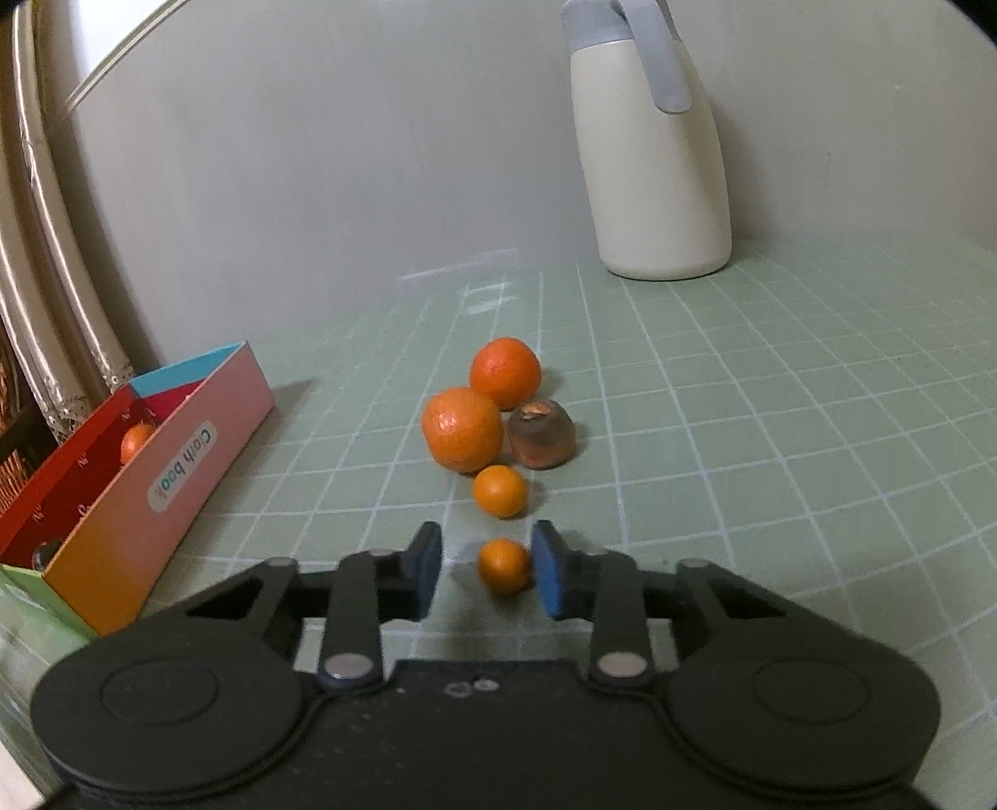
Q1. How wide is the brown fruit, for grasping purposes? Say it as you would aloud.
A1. One inch.

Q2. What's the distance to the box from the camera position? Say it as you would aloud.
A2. Eight inches.

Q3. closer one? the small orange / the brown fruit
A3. The small orange.

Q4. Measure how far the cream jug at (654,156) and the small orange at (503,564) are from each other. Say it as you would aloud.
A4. Twelve inches.

